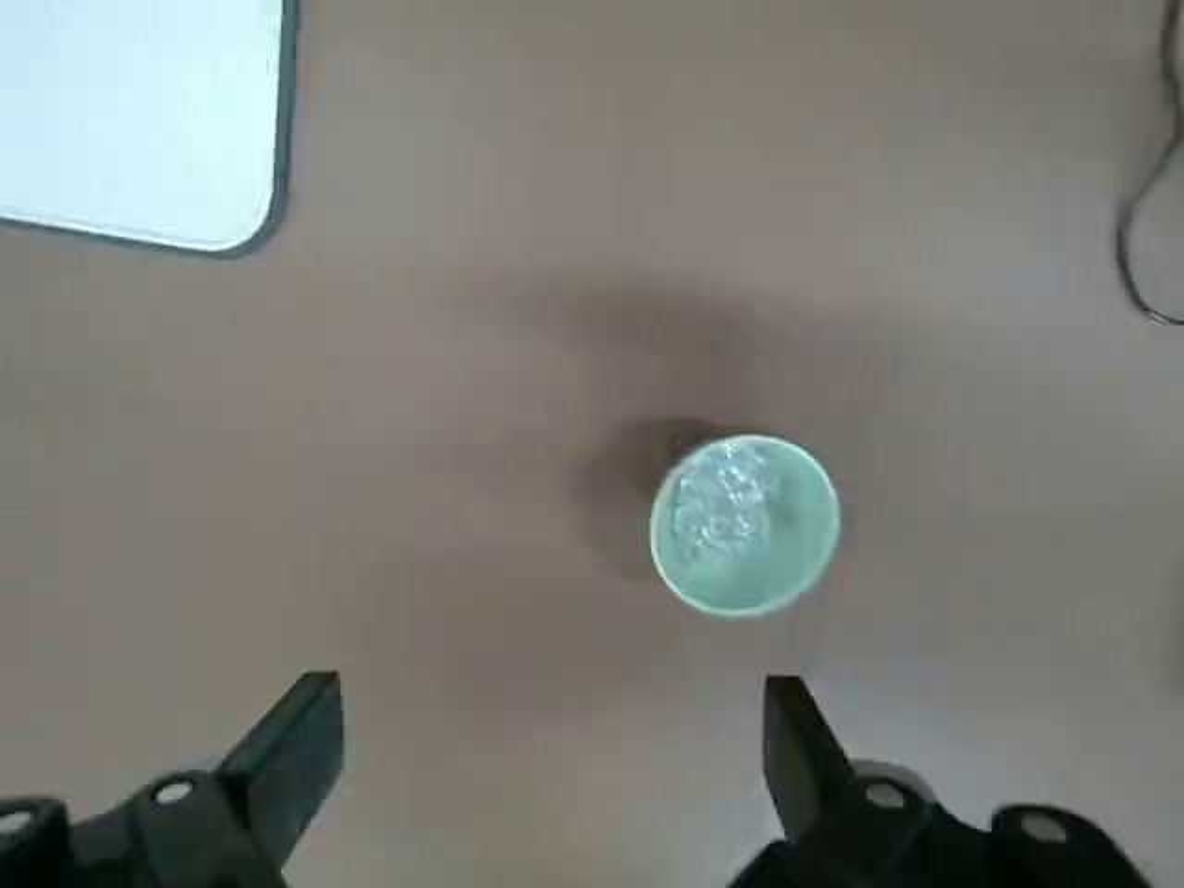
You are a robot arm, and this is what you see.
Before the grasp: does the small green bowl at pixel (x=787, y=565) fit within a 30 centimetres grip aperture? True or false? True
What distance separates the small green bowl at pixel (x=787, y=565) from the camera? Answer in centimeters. 49.0
